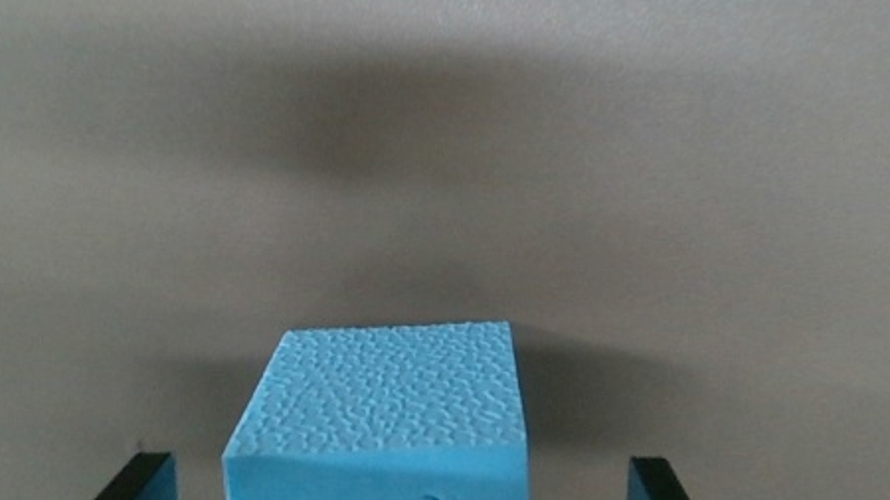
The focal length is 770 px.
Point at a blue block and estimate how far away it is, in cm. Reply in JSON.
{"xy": [374, 459], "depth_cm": 13.7}
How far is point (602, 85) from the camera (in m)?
0.178
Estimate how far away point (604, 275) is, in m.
0.188
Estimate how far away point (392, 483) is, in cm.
13.8
